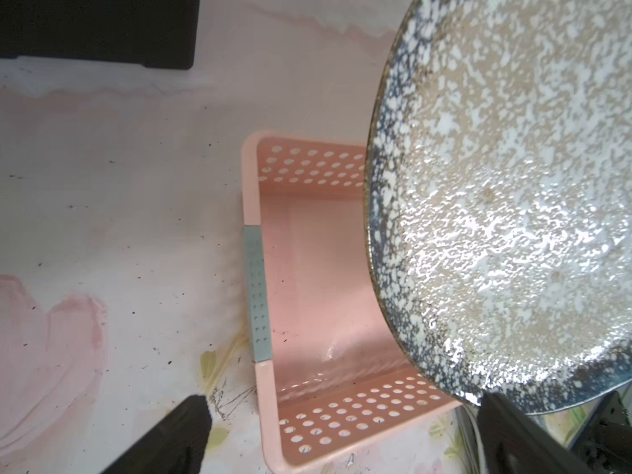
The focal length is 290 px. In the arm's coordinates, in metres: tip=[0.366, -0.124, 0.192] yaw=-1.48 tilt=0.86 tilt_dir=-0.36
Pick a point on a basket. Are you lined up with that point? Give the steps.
Basket: at (342, 390)
Going straight down, the gripper lands at: (275, 378)
Offset right in the picture ≈ 0.087 m
Offset up in the picture ≈ -0.023 m
Picture right, in the arm's axes = (cos(yaw), sin(yaw)) = (cos(-1.48), sin(-1.48)) = (0.091, -0.996)
Picture up, in the arm's axes = (-sin(yaw), cos(yaw)) = (0.996, 0.091)
Move = offset right × picture right + offset up × picture up = 0.087 × (0.091, -0.996) + (-0.023) × (0.996, 0.091) = (-0.015, -0.089) m
Target = tip + move = (0.366, -0.124) + (-0.015, -0.089) = (0.351, -0.213) m
Length of the move = √((-0.015)² + (-0.089)²) = 0.090 m
Lined up (within 0.02 m)? 0.090 ≥ 0.02, so no
